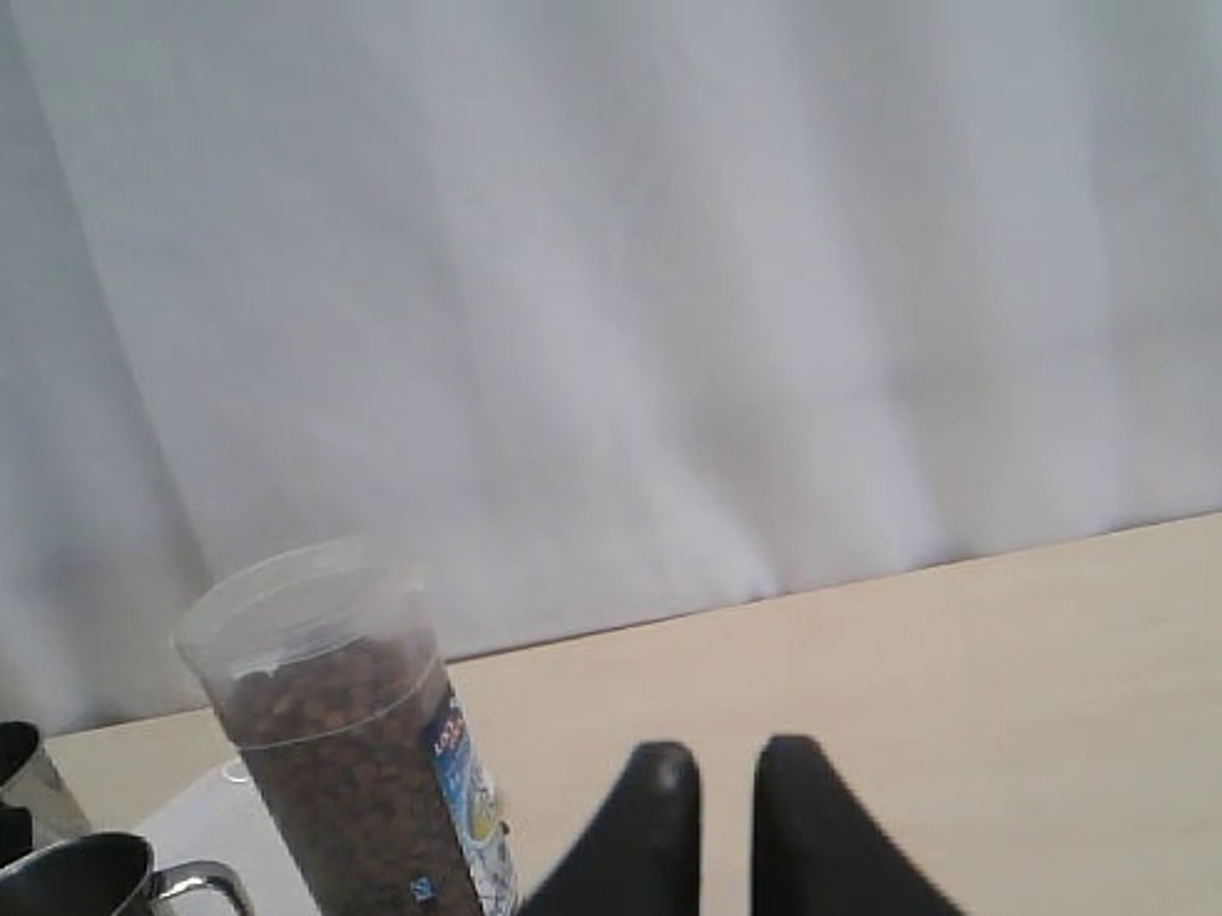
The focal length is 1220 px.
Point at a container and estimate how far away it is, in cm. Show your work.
Location: (314, 658)
Edge pixels: (272, 814), (461, 713)
Apparent span = sqrt((461 - 272)**2 + (814 - 713)**2) = 214 px
Physical span ~ 7.2 cm
Depth = focal length * physical span / apparent span = 1220 * 7.2 / 214 = 41.0 cm
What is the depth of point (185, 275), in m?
0.681
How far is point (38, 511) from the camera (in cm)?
75.2
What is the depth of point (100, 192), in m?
0.667
